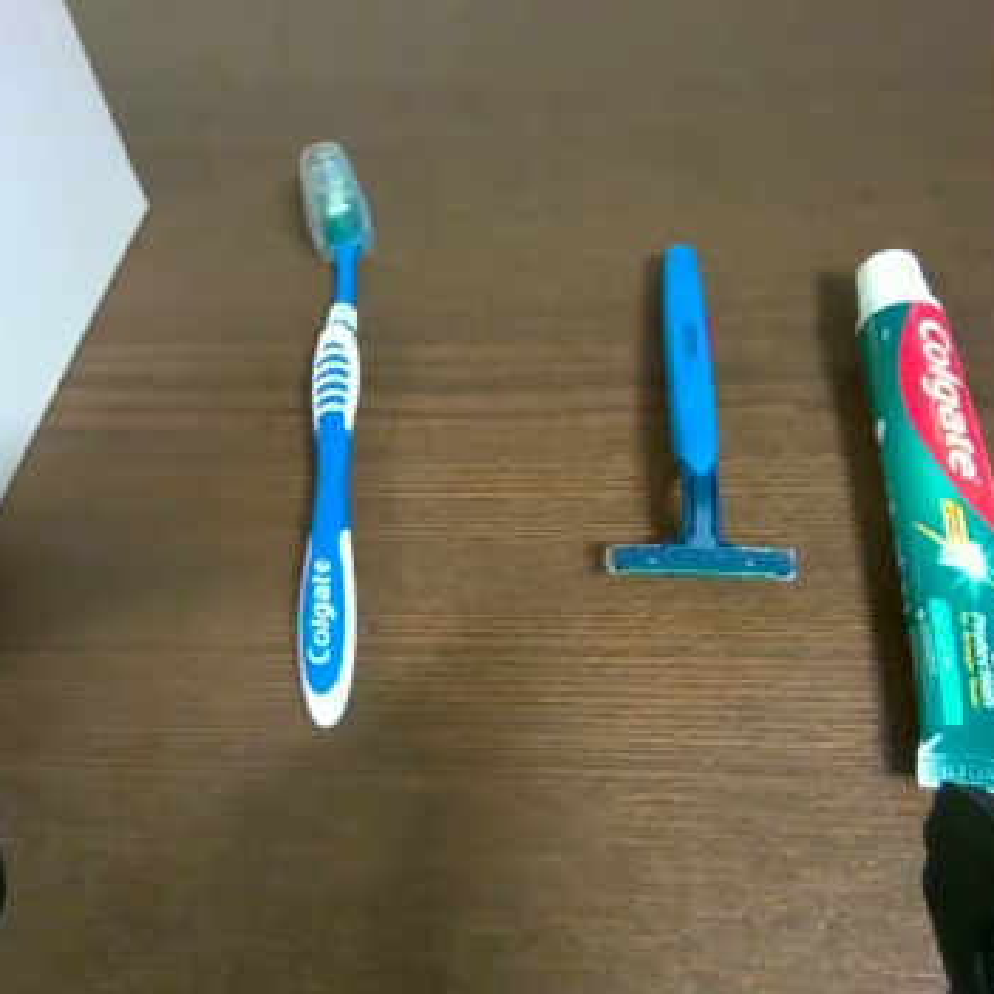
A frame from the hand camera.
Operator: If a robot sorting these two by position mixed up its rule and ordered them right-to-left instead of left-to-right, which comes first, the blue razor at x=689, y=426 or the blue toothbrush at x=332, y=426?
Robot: the blue razor
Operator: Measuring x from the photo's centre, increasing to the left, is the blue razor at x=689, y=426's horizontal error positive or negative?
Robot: negative
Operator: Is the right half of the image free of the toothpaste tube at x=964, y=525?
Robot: no
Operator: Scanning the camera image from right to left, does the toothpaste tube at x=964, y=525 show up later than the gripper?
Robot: no
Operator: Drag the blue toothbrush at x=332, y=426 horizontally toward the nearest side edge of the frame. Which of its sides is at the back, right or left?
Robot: right
